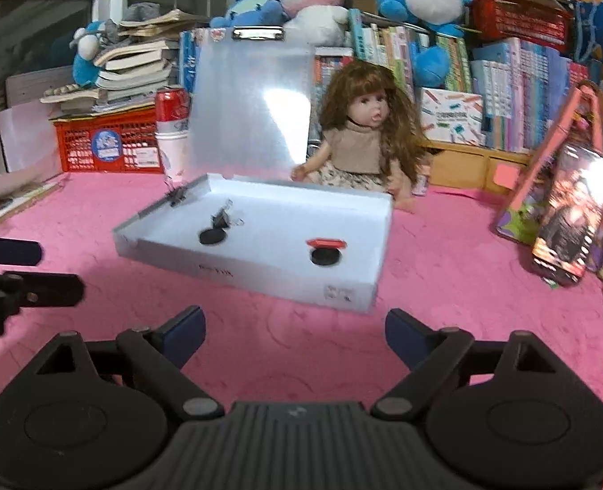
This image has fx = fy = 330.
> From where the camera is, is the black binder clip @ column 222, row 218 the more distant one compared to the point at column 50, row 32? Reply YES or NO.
NO
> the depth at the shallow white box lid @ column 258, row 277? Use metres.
0.302 m
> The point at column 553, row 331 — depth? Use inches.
9.9 in
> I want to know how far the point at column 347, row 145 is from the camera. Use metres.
0.522 m
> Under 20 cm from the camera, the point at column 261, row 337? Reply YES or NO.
NO
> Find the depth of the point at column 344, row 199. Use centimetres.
47.7 cm
